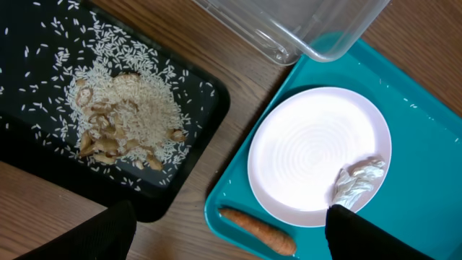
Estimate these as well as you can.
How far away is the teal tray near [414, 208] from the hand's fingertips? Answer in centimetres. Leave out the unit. 38.2
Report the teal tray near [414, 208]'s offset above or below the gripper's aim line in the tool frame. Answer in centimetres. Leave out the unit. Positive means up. -18.5
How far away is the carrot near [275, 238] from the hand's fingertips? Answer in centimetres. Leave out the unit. 25.3
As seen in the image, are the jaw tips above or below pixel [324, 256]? above
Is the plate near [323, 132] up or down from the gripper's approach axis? down
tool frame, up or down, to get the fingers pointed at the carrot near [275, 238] down
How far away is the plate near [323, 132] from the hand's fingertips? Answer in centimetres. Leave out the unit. 23.5
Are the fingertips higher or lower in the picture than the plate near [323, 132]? lower
